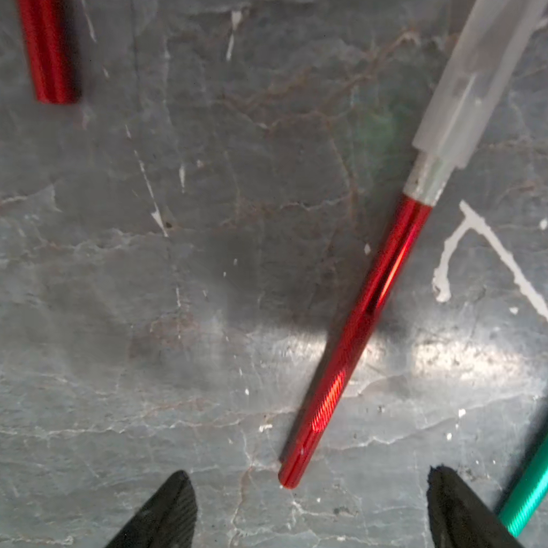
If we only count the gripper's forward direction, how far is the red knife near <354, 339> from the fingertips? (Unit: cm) 1.7 centimetres or so.
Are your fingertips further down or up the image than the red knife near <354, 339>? In the image, the fingertips appear further down.
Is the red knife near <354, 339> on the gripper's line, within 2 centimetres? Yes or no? no
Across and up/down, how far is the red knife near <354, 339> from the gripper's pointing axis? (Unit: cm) It's 1.1 centimetres right and 3.4 centimetres up.
